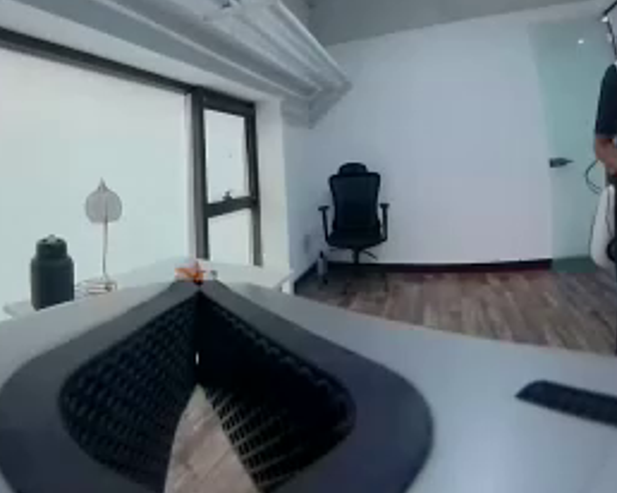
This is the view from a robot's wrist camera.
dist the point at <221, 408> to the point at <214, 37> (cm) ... 229.6
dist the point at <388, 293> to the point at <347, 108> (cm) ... 192.1
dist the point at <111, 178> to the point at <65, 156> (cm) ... 31.9
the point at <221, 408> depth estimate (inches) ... 4.4
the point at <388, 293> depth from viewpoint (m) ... 3.590
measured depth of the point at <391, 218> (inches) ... 158.9
